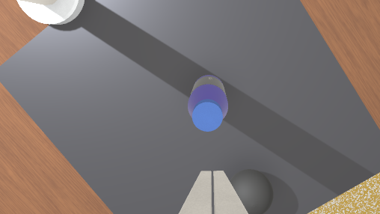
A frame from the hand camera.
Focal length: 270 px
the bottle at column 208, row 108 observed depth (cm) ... 26.2
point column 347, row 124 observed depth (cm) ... 39.8
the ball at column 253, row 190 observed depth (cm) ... 36.9
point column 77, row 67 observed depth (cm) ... 40.9
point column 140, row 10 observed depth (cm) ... 38.2
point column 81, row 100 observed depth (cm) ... 42.1
